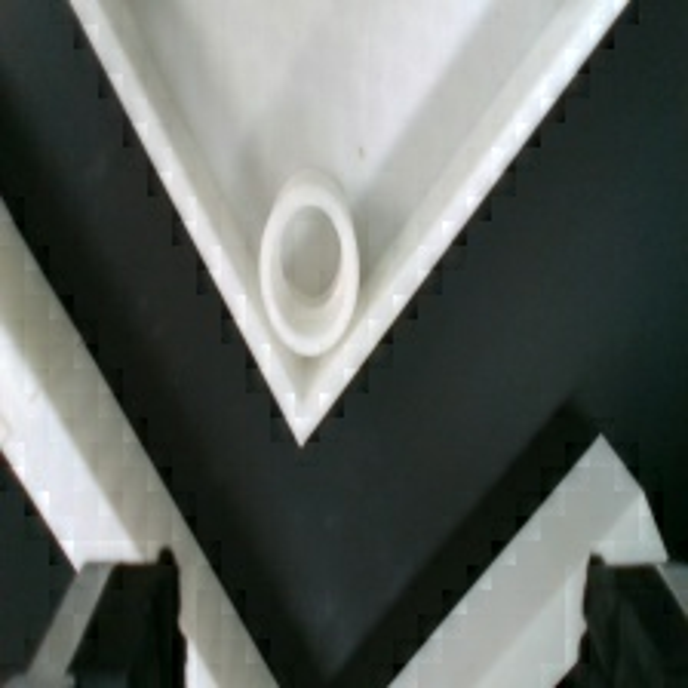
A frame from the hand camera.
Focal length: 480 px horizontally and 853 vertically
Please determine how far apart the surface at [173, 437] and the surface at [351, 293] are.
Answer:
about 8.3 cm
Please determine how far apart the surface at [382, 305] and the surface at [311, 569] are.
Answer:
about 8.0 cm
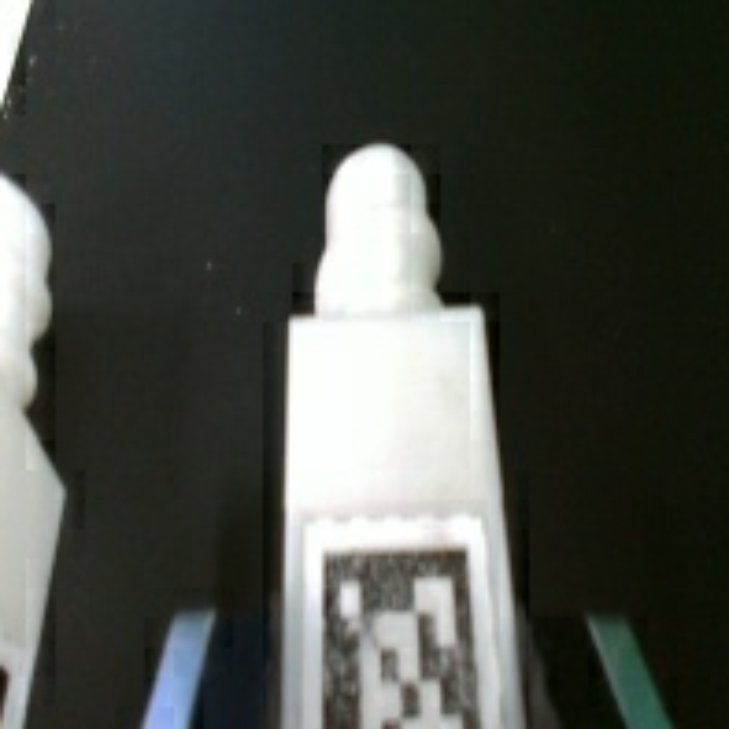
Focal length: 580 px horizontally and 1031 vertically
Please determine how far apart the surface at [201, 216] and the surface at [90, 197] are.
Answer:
about 2.6 cm
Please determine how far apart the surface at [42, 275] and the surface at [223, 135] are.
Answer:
about 4.6 cm
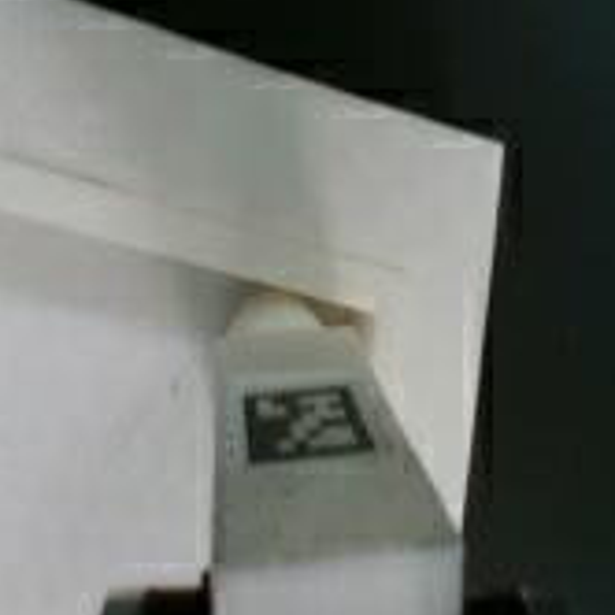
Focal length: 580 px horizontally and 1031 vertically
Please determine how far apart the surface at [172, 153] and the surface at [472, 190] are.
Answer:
about 6.8 cm
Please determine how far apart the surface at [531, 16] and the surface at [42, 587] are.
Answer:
about 15.8 cm
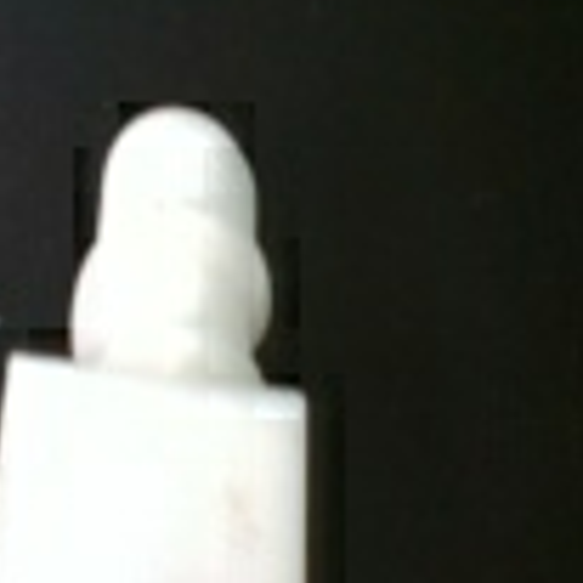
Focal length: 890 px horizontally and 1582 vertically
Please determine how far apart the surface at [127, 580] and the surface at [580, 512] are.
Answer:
about 6.8 cm
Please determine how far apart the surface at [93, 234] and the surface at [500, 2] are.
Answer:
about 7.1 cm
